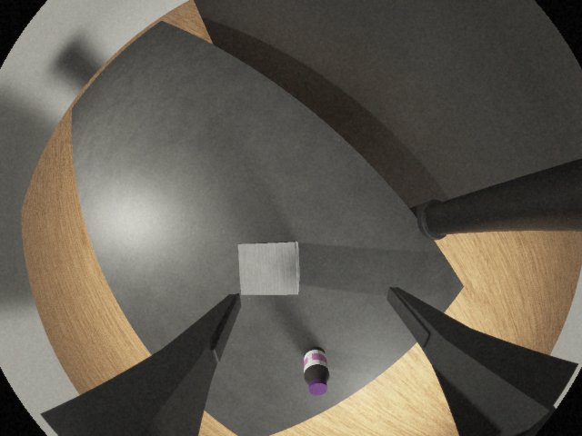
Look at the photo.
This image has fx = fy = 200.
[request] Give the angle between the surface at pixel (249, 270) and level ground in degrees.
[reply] 0
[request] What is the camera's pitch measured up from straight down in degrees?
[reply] 8
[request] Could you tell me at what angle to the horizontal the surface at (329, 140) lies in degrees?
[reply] 0
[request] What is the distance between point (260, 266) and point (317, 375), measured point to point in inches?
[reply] 9
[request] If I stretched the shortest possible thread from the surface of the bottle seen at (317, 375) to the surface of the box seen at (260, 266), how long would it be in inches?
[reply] 6
